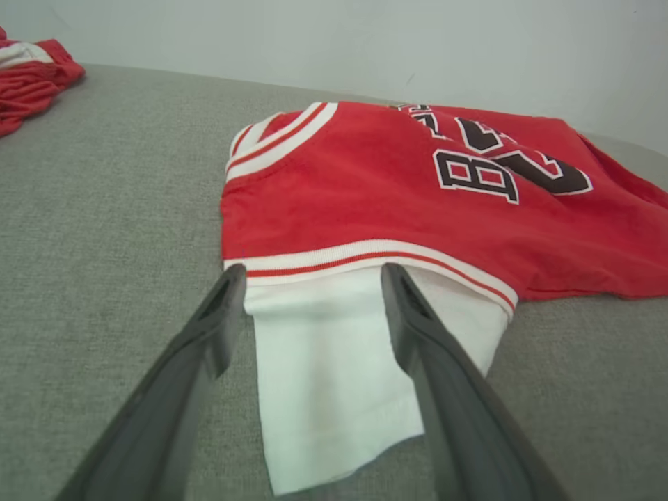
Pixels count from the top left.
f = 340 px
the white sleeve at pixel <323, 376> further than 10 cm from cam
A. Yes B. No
A
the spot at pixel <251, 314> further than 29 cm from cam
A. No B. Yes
A
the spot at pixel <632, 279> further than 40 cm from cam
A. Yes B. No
B
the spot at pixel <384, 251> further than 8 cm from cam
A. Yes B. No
A
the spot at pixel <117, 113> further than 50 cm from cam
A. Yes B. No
B
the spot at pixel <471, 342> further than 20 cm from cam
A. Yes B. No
B
